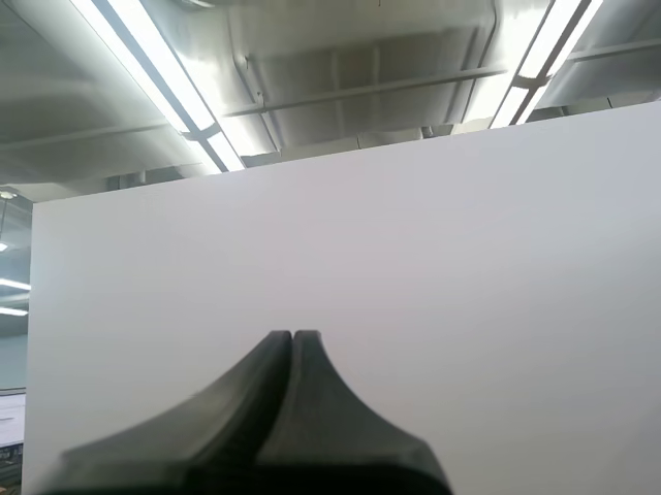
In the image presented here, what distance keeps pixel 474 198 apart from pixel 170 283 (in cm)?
47.5

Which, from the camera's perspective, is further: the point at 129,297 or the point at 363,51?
the point at 363,51

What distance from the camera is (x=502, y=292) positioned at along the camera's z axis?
555mm

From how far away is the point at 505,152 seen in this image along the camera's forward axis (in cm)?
60.5

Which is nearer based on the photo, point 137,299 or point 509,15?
point 137,299

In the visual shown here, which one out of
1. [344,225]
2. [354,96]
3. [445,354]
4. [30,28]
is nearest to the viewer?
[445,354]

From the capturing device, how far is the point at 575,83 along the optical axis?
105.54 inches

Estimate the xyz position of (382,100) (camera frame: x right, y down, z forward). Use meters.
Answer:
(0.305, -0.995, 2.729)

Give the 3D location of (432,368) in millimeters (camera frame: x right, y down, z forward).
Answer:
(128, 166, 542)

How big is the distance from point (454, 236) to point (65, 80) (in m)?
2.723

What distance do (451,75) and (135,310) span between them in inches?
97.20

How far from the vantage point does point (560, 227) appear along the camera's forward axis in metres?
0.568

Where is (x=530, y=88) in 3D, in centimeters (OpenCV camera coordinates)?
(116.6, -96.1, 241.3)

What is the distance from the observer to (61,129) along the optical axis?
9.210 ft

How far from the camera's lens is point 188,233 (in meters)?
0.632

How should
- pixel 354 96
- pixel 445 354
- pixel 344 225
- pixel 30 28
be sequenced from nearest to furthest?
pixel 445 354, pixel 344 225, pixel 30 28, pixel 354 96

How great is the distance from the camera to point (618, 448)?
1.638 feet

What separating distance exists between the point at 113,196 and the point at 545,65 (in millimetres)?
2345

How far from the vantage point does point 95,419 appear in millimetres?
575

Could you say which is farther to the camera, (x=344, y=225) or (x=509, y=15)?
(x=509, y=15)

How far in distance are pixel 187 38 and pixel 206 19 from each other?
6.93 inches

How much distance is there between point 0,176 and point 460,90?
378.2cm

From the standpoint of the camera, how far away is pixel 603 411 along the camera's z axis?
50.9 centimetres
